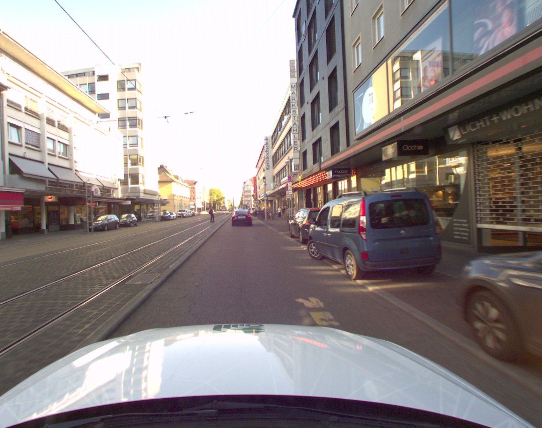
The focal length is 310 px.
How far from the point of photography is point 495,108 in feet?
24.6

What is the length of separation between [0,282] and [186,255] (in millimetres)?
4680

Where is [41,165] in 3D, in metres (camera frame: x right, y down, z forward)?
(-19.42, -4.03, 23.86)

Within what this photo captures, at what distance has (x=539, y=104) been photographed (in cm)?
652

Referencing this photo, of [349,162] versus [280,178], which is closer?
[349,162]

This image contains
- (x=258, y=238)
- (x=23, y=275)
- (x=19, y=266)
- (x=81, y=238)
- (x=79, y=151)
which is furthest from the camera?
(x=79, y=151)

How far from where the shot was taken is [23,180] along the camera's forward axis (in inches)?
815

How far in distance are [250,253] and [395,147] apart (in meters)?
5.75

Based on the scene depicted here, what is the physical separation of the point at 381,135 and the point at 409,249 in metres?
5.38

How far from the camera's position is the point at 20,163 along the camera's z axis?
21.1 m

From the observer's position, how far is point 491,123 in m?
7.70

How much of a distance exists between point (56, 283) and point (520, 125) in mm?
10607

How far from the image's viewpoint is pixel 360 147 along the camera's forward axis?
12.3m

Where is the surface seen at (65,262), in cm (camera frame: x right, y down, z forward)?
(-624, 147, 870)

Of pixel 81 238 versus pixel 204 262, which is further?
pixel 81 238

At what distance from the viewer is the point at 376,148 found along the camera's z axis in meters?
12.0

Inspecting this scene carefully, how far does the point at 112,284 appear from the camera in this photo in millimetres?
6025

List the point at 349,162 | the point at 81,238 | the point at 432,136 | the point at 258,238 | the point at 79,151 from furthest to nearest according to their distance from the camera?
the point at 79,151 > the point at 81,238 > the point at 349,162 > the point at 258,238 > the point at 432,136

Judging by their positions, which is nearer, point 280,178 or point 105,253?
point 105,253

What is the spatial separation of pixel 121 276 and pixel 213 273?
2.12 metres

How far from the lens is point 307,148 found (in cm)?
2811

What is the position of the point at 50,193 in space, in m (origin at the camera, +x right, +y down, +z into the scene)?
(-17.39, -1.61, 22.43)

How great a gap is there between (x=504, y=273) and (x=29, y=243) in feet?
71.4
